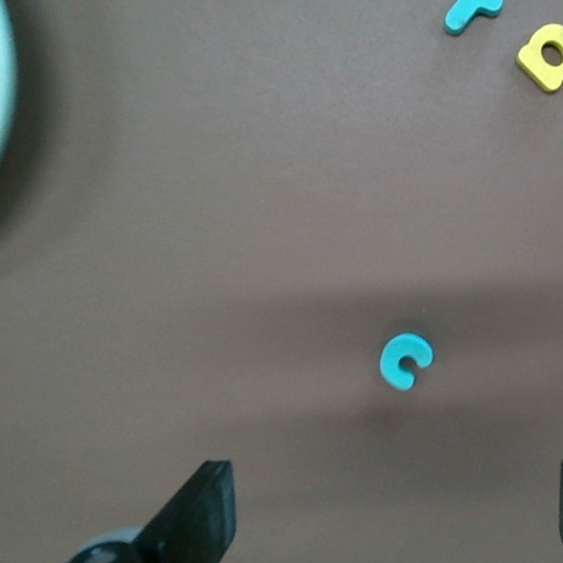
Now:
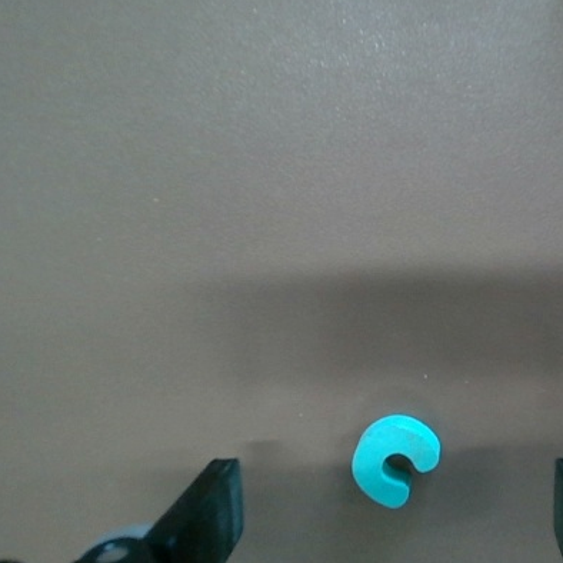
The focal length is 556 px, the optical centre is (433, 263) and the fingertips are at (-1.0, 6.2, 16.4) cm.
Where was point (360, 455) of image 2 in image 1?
[385, 356]
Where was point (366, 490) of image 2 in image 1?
[388, 378]
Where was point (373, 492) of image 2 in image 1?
[392, 379]
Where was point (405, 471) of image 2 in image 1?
[411, 367]
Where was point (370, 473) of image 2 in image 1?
[391, 368]
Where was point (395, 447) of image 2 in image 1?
[405, 351]
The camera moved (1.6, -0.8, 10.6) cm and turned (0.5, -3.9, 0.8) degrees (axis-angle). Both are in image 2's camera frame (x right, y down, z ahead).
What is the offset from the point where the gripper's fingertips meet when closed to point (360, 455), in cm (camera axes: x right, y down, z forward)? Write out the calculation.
Match in image 1: (385, 356)
Lens distortion: small
Without the rotation = (385, 356) rotated by (-0.5, 3.9, -0.8) degrees = (424, 361)
Disparity in y = 361 - 455 = -94 px
Pixels from centre = 361 - 263 = 98 px
Depth = (focal length × move down - pixels from centre × move ahead) / disparity = (556 × (-0.8) - 98 × 10.6) / (-94) = (-444.8 - 1038.8) / (-94) = -1483.6 / (-94) = 15.8 cm
Right of the camera = (x - centre x) × depth / focal length = (360 - 433) × 15.8 / 556 = -2.1 cm
Down from the camera = (y - centre y) × depth / focal length = (455 - 263) × 15.8 / 556 = 5.5 cm
From the fingertips = (right, down, depth) - fingertips = (-2.1, 5.5, 15.8) - (-1.0, 6.2, 16.4) = (-1.1, -0.7, -0.6) cm
Would the fingertips close on that exact spot? yes
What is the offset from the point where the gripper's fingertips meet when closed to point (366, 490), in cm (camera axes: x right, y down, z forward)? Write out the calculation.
Match in image 1: (388, 378)
Lens distortion: small
Without the rotation = (388, 378) rotated by (-0.5, 3.9, -0.8) degrees = (428, 383)
Disparity in y = 383 - 490 = -107 px
Pixels from centre = 383 - 263 = 120 px
Depth = (focal length × move down - pixels from centre × move ahead) / disparity = (556 × (-0.8) - 120 × 10.6) / (-107) = (-444.8 - 1272) / (-107) = -1716.8 / (-107) = 16.0 cm
Right of the camera = (x - centre x) × depth / focal length = (366 - 433) × 16.0 / 556 = -1.9 cm
Down from the camera = (y - centre y) × depth / focal length = (490 - 263) × 16.0 / 556 = 6.5 cm
From the fingertips = (right, down, depth) - fingertips = (-1.9, 6.5, 16.0) - (-1.0, 6.2, 16.4) = (-0.9, 0.3, -0.4) cm
Would the fingertips close on that exact spot? yes
